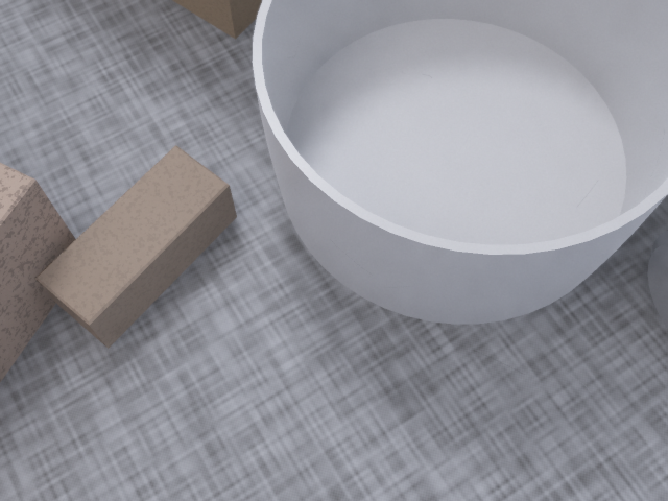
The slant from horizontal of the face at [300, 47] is 86 deg.
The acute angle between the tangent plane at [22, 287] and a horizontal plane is 90 deg.
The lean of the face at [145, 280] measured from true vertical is 0 deg.
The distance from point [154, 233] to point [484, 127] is 141 mm.
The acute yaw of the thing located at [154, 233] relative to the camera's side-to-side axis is 51 deg.
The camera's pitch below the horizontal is 65 deg.
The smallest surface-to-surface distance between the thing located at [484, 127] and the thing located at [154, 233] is 18 mm.
